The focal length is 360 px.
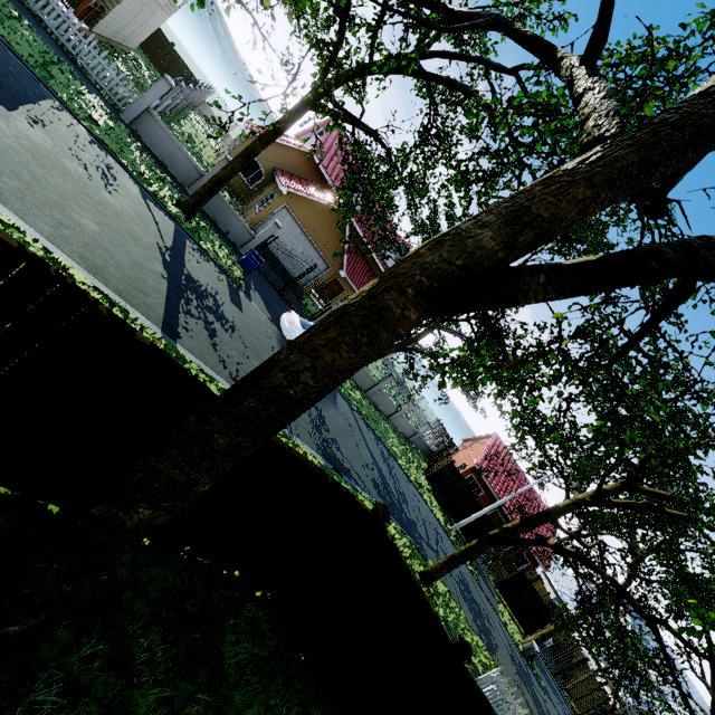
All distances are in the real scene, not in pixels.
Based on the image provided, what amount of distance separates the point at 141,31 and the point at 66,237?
21619 millimetres

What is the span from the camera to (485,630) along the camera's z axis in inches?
708

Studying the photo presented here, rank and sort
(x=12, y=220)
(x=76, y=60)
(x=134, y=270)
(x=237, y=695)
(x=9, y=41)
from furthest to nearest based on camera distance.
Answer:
(x=76, y=60)
(x=9, y=41)
(x=134, y=270)
(x=12, y=220)
(x=237, y=695)

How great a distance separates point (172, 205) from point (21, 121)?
5.56 m

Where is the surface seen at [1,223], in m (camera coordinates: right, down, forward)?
(-6.05, -2.27, 6.07)

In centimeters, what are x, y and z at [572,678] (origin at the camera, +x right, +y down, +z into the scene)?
(1707, 2549, 2838)

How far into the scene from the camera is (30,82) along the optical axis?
32.2 ft

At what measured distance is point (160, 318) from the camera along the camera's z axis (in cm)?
867

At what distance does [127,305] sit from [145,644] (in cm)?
643

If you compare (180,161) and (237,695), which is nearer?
(237,695)

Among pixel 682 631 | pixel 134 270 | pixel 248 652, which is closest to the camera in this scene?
pixel 682 631

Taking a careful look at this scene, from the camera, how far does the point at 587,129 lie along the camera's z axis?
2.92m

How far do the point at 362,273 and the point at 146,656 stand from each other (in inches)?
1149

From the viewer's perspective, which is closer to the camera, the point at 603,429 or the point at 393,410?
the point at 603,429

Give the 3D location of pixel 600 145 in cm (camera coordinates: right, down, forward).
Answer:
(156, -136, 230)

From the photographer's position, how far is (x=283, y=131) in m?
13.5

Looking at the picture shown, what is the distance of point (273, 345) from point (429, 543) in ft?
41.9

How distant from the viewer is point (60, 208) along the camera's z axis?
7.76 meters

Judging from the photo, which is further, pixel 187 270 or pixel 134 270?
pixel 187 270

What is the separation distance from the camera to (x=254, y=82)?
27.2 ft

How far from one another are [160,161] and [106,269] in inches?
405

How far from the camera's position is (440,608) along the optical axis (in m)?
13.8

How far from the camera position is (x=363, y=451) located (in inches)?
684
